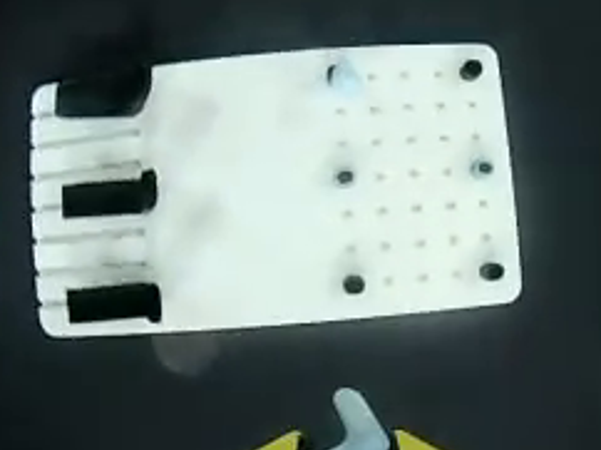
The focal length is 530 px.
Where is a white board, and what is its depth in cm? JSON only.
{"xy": [304, 180], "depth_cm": 29.4}
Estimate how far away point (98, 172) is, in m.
0.28
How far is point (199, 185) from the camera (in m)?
0.29
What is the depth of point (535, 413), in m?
0.31
